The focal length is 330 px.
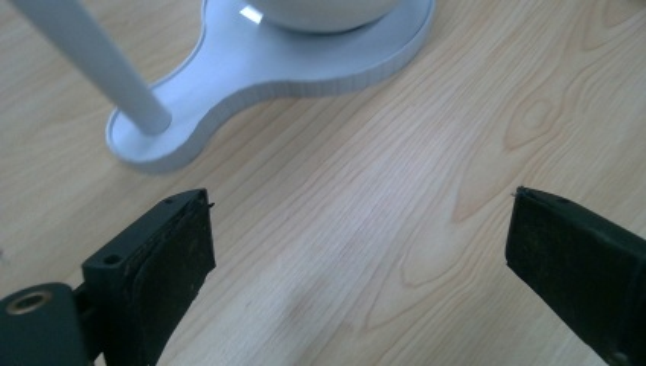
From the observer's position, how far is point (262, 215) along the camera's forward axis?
181mm

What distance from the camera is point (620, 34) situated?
0.718ft

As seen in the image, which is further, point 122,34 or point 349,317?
point 122,34

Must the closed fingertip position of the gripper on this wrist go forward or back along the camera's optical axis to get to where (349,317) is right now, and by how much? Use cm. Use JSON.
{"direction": "forward", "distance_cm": 4.2}

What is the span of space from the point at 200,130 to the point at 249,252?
3.15 inches

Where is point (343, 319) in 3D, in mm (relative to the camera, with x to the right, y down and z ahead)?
(10, 64, 155)

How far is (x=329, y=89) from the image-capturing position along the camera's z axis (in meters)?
0.208

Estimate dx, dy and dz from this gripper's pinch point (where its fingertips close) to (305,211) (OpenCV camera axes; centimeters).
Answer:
(-1.9, 0.8, 6.7)

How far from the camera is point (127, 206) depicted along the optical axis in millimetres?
190

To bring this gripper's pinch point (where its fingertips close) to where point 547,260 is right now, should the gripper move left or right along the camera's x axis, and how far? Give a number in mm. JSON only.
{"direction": "right", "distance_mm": 46}

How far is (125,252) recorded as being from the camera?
63 millimetres

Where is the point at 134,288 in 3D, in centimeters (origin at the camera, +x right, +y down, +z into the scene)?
(-3.5, 2.0, 6.1)

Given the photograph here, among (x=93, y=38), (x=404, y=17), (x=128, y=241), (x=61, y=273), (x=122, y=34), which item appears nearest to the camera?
(x=128, y=241)

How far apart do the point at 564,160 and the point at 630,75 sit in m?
0.080

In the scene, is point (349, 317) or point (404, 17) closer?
point (349, 317)

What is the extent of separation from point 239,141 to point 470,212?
138mm

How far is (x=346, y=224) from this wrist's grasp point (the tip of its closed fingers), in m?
0.064

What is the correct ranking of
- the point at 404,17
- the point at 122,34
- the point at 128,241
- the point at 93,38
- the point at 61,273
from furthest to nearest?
1. the point at 122,34
2. the point at 404,17
3. the point at 61,273
4. the point at 93,38
5. the point at 128,241

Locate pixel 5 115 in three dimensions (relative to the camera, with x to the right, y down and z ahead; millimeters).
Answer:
(-221, -47, 228)

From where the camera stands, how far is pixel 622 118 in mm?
190

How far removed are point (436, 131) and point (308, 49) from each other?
0.097m

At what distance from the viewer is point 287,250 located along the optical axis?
6.76 inches

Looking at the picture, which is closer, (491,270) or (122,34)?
(491,270)

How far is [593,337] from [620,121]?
0.178m

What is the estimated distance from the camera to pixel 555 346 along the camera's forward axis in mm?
144

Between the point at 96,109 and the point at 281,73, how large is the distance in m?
0.130

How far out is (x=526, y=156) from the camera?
185mm
